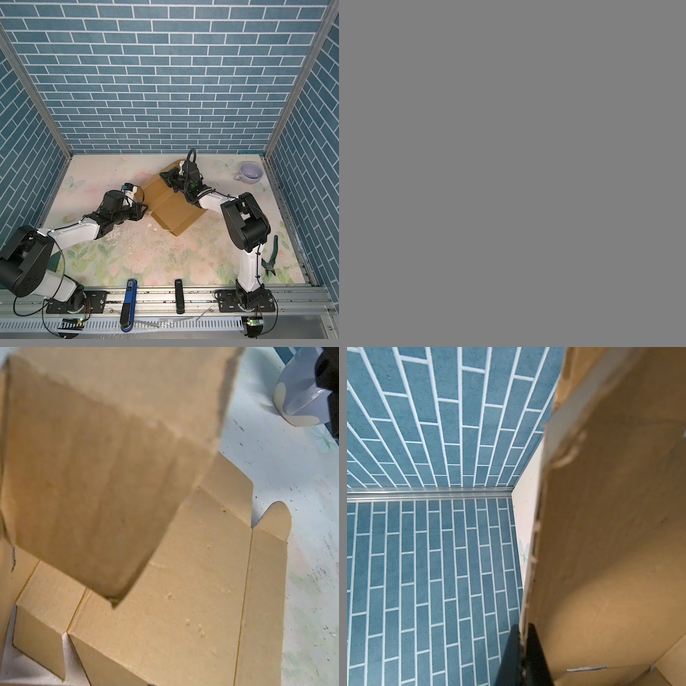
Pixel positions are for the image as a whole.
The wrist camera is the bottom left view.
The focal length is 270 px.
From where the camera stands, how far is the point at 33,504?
0.057 m

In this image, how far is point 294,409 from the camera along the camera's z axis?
1.721 ft

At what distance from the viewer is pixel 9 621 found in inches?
5.61

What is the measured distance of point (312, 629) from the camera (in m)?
0.344

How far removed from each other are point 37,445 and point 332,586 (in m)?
0.426

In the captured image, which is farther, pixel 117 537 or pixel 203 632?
pixel 203 632

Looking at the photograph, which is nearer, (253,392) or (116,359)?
(116,359)

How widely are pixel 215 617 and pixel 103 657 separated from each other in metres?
0.114

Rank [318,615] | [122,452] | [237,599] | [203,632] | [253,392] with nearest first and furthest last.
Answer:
[122,452] < [203,632] < [237,599] < [318,615] < [253,392]

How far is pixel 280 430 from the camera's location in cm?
52.4

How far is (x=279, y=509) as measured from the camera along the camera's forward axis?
0.379 metres

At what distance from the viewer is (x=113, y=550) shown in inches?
2.44

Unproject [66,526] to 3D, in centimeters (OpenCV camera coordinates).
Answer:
(-2.4, 0.2, 6.0)

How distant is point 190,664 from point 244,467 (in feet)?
0.844

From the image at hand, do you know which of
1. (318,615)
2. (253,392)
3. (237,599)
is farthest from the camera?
(253,392)

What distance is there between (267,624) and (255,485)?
0.171 m

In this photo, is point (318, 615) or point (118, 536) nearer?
point (118, 536)

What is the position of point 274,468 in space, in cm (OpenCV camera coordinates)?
(13.3, -6.0, 45.4)

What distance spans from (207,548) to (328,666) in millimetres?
172

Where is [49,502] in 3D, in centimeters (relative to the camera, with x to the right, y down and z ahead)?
(-2.6, -0.3, 5.7)

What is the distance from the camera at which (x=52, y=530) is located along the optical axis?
6.1cm

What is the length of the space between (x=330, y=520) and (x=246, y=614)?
0.860ft

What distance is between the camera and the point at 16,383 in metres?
0.044
